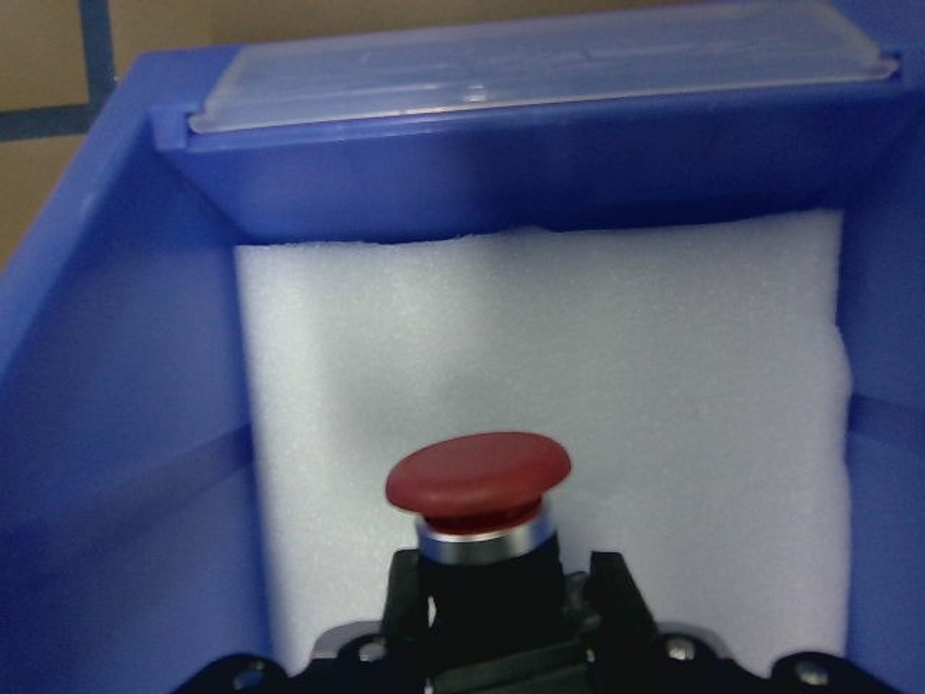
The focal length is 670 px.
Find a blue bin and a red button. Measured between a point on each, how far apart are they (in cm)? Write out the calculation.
Blue bin: at (133, 579), depth ≈ 14.1 cm
Red button: at (480, 483), depth ≈ 14.0 cm
Difference in the image plane ≈ 7.6 cm
Depth difference = 14.1 − 14.0 = 0.1 cm
Distance = √(difference in the image plane² + depth difference²) = √(7.6² + 0.1²) = 7.6 cm
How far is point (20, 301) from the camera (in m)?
0.118
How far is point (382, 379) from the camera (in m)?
0.196
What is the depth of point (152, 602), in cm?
14.8
